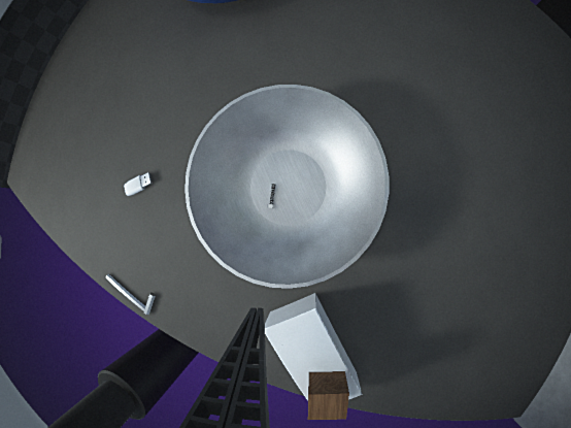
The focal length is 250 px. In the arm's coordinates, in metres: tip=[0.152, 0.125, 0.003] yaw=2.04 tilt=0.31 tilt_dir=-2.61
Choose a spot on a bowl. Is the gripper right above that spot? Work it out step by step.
Bowl: at (307, 175)
Going straight down, the gripper lands at: (281, 269)
Error right in the image ≈ 0.021 m
Error up in the image ≈ 0.078 m
Image right, in the arm's axes = (cos(yaw), sin(yaw)) = (cos(2.04), sin(2.04)) = (-0.452, 0.892)
Image up, in the arm's axes = (-sin(yaw), cos(yaw)) = (-0.892, -0.452)
Move = error right * image right + error up * image up = 0.021 * (-0.452, 0.892) + 0.078 * (-0.892, -0.452) = (-0.079, -0.017) m
Goal = tip + move = (0.152, 0.125) + (-0.079, -0.017) = (0.073, 0.108) m
Distance to move = sqrt((-0.079)^2 + (-0.017)^2) = 0.081 m
Lined up (within 0.02 m)? 0.081 >= 0.02, so no
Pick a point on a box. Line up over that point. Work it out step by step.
Box: at (308, 342)
Going straight down, the gripper lands at: (281, 269)
Error right in the image ≈ 0.021 m
Error up in the image ≈ -0.060 m
Image right, in the arm's axes = (cos(yaw), sin(yaw)) = (cos(2.04), sin(2.04)) = (-0.452, 0.892)
Image up, in the arm's axes = (-sin(yaw), cos(yaw)) = (-0.892, -0.452)
Move = error right * image right + error up * image up = 0.021 * (-0.452, 0.892) + (-0.060) * (-0.892, -0.452) = (0.044, 0.046) m
Goal = tip + move = (0.152, 0.125) + (0.044, 0.046) = (0.196, 0.171) m
Distance to move = sqrt(0.044^2 + 0.046^2) = 0.064 m
Lined up already (within 0.02 m)? 0.064 >= 0.02, so no
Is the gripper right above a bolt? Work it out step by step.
Bolt: at (271, 197)
Going straight down, the gripper lands at: (281, 269)
Error right in the image ≈ -0.010 m
Error up in the image ≈ 0.059 m
Image right, in the arm's axes = (cos(yaw), sin(yaw)) = (cos(2.04), sin(2.04)) = (-0.452, 0.892)
Image up, in the arm's axes = (-sin(yaw), cos(yaw)) = (-0.892, -0.452)
Move = error right * image right + error up * image up = -0.010 * (-0.452, 0.892) + 0.059 * (-0.892, -0.452) = (-0.048, -0.036) m
Goal = tip + move = (0.152, 0.125) + (-0.048, -0.036) = (0.104, 0.089) m
Distance to move = sqrt((-0.048)^2 + (-0.036)^2) = 0.060 m
Lined up (within 0.02 m)? 0.060 >= 0.02, so no
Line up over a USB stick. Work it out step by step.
USB stick: at (138, 184)
Going straight down, the gripper lands at: (281, 269)
Error right in the image ≈ -0.155 m
Error up in the image ≈ 0.077 m
Image right, in the arm's axes = (cos(yaw), sin(yaw)) = (cos(2.04), sin(2.04)) = (-0.452, 0.892)
Image up, in the arm's axes = (-sin(yaw), cos(yaw)) = (-0.892, -0.452)
Move = error right * image right + error up * image up = -0.155 * (-0.452, 0.892) + 0.077 * (-0.892, -0.452) = (0.001, -0.173) m
Goal = tip + move = (0.152, 0.125) + (0.001, -0.173) = (0.153, -0.048) m
Distance to move = sqrt(0.001^2 + (-0.173)^2) = 0.173 m
Lined up already (within 0.02 m)? 0.173 >= 0.02, so no
